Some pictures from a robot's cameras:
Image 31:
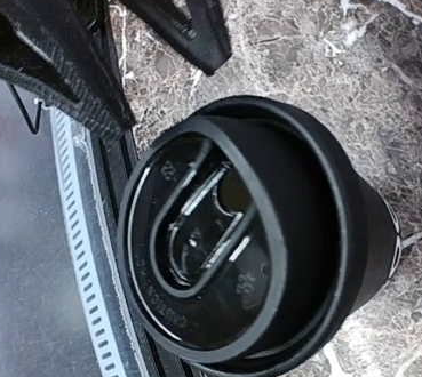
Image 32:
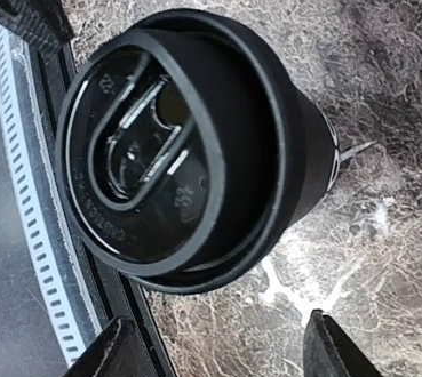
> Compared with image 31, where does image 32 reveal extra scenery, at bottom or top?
bottom
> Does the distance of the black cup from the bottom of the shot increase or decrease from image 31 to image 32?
increase
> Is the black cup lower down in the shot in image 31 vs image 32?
yes
